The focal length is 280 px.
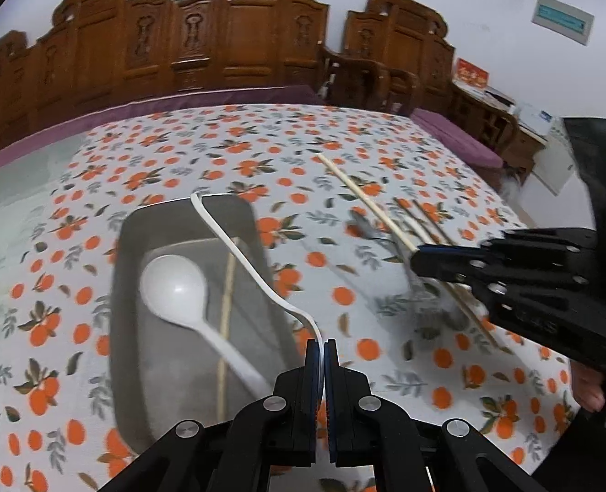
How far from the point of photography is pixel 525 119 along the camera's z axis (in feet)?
4.217

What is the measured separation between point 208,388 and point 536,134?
199.0 cm

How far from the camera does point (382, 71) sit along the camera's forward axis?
0.716 m

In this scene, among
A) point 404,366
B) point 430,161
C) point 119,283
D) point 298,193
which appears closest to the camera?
point 119,283

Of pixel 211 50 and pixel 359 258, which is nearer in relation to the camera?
pixel 359 258

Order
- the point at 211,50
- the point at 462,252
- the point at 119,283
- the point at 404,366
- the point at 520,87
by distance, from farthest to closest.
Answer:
the point at 520,87
the point at 211,50
the point at 404,366
the point at 119,283
the point at 462,252

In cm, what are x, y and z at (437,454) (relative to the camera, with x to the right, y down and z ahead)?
(3.8, 5.8, 5.7)

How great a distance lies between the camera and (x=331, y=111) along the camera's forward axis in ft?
2.115

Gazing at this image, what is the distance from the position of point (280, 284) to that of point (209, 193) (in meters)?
0.165

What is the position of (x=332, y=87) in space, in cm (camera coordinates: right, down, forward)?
(10.8, -66.3, 103.0)

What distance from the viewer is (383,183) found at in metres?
0.424

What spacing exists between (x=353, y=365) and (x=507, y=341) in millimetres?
194

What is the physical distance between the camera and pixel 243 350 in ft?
0.678

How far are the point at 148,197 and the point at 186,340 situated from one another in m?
0.212

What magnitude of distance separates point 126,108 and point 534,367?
136.8 centimetres

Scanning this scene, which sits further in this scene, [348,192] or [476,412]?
[348,192]

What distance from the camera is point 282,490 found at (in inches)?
5.31

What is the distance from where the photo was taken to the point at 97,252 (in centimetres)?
25.1

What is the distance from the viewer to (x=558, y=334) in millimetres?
78

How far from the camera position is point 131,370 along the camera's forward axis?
0.161m

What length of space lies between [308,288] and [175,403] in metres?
0.155

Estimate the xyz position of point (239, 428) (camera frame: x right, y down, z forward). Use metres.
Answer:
(-0.019, 0.050, 0.065)
